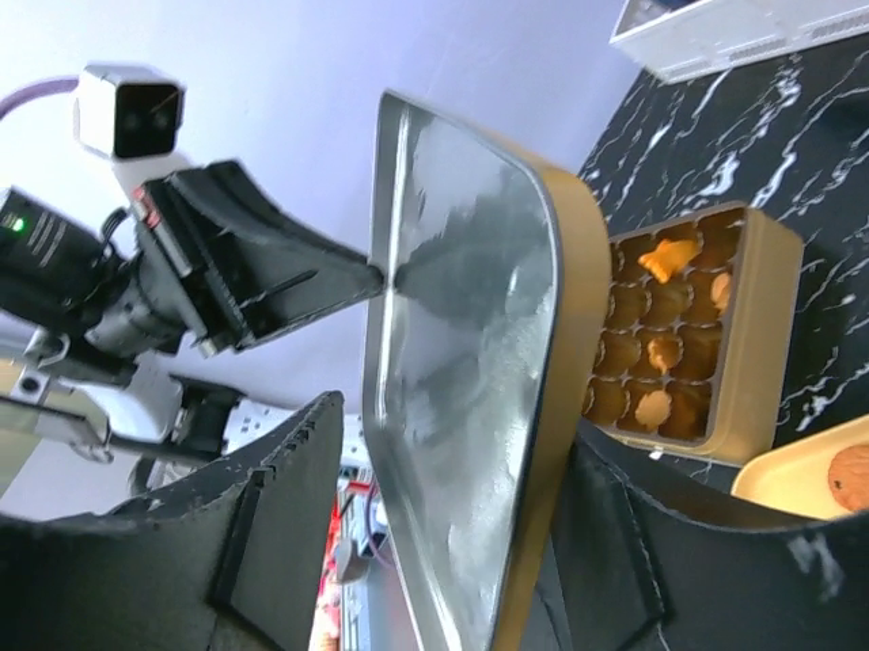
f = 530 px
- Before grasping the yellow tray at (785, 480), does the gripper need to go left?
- no
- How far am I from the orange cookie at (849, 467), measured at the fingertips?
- 11.5 inches
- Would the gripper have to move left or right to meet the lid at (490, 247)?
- right
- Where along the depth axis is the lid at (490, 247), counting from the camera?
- 5.7 inches
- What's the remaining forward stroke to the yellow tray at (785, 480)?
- 2.5 inches
